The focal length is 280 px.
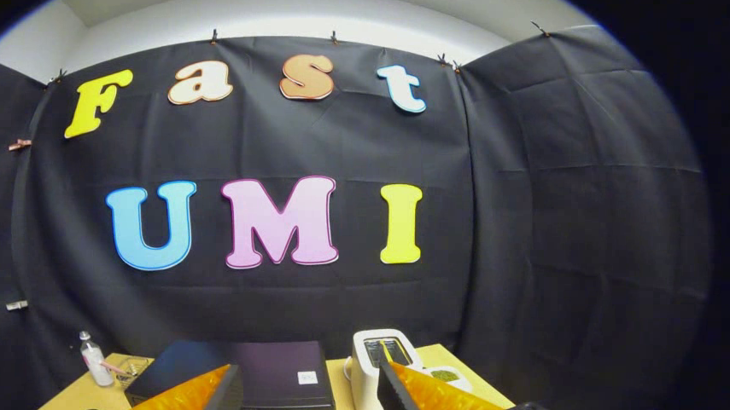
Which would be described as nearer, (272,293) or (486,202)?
(272,293)

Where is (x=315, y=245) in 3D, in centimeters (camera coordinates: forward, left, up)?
(87.4, 15.7, -14.9)

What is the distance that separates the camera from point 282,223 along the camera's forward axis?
2.777 ft

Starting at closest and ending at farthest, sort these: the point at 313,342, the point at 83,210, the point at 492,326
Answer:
1. the point at 313,342
2. the point at 83,210
3. the point at 492,326

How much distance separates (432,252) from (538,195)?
20.06 inches

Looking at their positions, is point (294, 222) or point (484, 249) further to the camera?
point (484, 249)

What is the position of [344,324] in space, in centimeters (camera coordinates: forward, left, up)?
(86.6, 5.7, -46.1)

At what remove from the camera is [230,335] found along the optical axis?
2.371ft

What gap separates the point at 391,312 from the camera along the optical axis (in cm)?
93.7

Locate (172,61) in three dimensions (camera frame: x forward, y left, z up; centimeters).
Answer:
(75.8, 66.9, 70.1)

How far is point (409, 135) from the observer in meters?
1.066

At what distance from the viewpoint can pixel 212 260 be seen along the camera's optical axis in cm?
74.9

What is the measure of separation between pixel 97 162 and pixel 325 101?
2.787ft

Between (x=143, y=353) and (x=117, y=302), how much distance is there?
22.8cm

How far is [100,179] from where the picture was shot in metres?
0.620

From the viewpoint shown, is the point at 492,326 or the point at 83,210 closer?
the point at 83,210

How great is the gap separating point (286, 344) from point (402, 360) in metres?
0.235

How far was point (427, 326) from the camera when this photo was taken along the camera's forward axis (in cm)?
98.9

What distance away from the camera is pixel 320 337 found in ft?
2.717

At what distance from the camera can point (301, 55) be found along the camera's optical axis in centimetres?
95.5

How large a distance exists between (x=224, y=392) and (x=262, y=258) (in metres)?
0.774

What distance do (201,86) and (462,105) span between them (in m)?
1.086

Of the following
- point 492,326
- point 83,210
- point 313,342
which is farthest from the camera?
point 492,326
